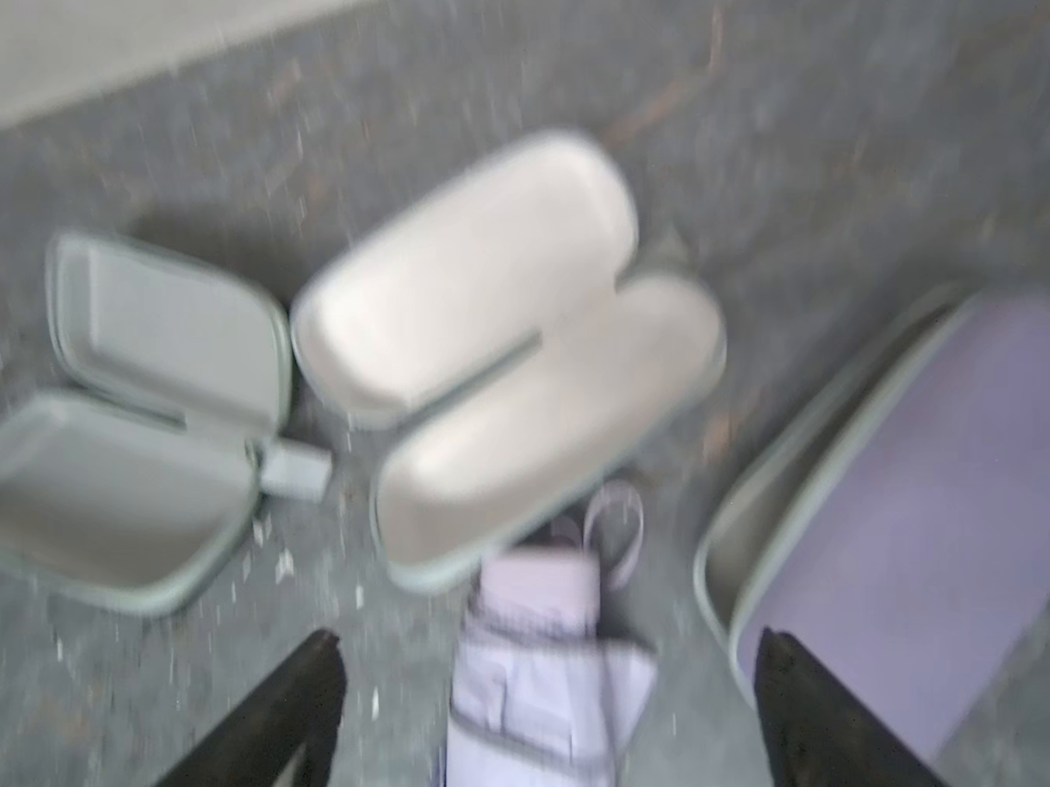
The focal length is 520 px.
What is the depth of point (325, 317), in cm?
26.5
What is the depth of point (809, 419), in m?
0.247
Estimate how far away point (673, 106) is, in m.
0.310
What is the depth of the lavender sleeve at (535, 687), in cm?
22.4
